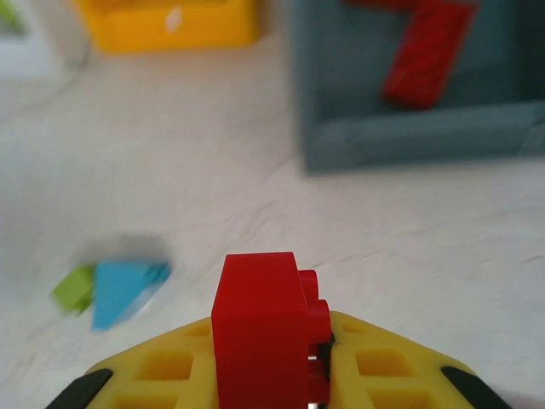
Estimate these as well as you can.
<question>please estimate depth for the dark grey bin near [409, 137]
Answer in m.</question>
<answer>0.175 m</answer>
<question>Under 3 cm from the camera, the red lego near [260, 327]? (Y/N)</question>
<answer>N</answer>
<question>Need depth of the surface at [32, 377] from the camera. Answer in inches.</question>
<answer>10.6 in</answer>
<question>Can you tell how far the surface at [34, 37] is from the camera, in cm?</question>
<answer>23.1 cm</answer>
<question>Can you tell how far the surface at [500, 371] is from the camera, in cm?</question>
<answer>21.1 cm</answer>
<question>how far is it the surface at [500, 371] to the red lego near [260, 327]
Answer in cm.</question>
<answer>22.5 cm</answer>
